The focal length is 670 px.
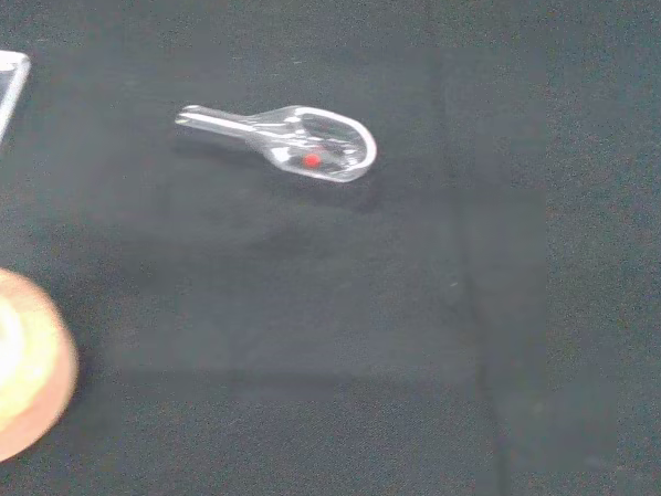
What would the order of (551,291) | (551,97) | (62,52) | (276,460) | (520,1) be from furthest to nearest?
1. (520,1)
2. (551,97)
3. (62,52)
4. (551,291)
5. (276,460)

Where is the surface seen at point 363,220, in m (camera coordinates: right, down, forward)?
(0.018, -0.015, 0.365)

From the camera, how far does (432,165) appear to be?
392 mm

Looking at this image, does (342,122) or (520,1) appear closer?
(342,122)

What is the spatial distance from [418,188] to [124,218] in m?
0.16

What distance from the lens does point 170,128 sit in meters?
0.38

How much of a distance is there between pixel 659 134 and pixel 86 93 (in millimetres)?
351

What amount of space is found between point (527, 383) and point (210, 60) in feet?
0.85

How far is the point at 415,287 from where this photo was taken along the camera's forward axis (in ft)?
1.14

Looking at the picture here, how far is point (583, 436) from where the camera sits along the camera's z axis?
317 mm

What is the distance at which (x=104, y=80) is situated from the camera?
391mm

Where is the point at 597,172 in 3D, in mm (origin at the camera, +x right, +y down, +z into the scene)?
(161, -45, 407)

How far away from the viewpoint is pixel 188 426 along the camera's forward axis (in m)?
0.29

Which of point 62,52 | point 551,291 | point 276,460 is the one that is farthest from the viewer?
point 62,52

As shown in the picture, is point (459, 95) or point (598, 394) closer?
point (598, 394)

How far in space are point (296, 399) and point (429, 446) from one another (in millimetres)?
63

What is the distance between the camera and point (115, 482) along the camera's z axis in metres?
0.28

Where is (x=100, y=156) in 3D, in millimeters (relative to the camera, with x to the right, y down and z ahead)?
(-123, -49, 362)

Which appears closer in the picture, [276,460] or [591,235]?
[276,460]

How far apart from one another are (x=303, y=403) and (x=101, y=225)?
13.5 cm

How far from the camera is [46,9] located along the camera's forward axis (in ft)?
1.36

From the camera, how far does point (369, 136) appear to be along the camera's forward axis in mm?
381

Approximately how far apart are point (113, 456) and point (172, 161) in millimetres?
157
